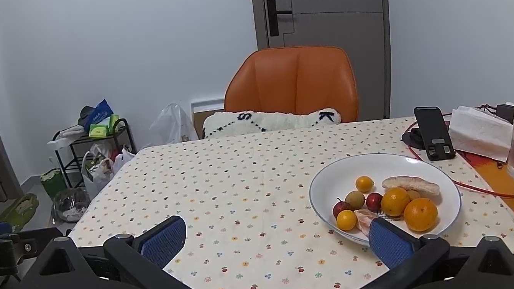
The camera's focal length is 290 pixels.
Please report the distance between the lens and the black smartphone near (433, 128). 50.1 cm
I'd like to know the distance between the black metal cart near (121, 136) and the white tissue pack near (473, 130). 202.6 cm
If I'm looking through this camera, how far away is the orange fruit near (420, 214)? 30.5 cm
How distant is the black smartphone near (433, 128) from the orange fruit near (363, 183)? 22.4 cm
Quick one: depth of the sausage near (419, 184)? 35.4 cm
